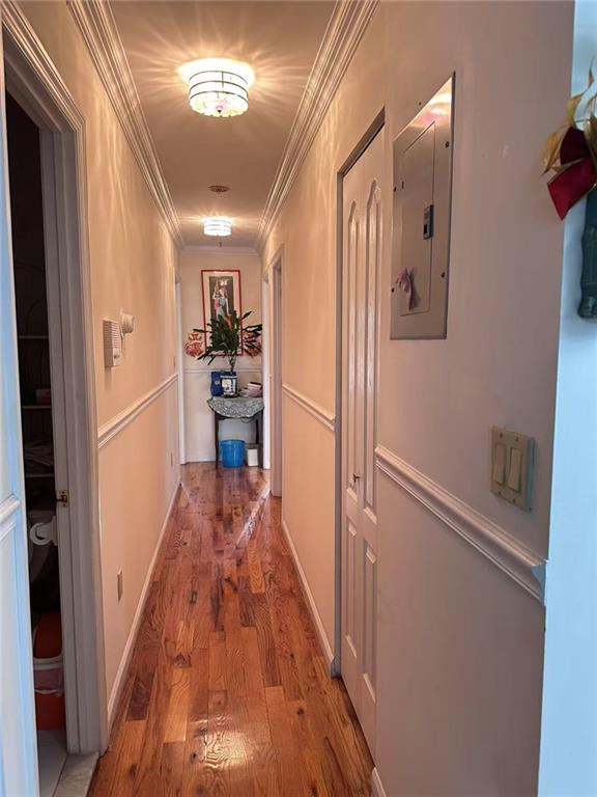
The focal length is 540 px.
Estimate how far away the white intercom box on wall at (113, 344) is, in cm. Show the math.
Endpoints: (111, 319), (112, 368)
True span ~ 18.9 cm
Span in the image = sqrt((112 - 111)**2 + (368 - 319)**2) = 49 px
Distance from the camera = focal length * true span / span in the image = 540 * 18.9 / 49 = 208.3 cm
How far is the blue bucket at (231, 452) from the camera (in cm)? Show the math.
Endpoints: (232, 439), (232, 468)
True span ~ 32.9 cm
Span in the image = 468 - 439 = 29 px
Distance from the camera = focal length * true span / span in the image = 540 * 32.9 / 29 = 612.6 cm
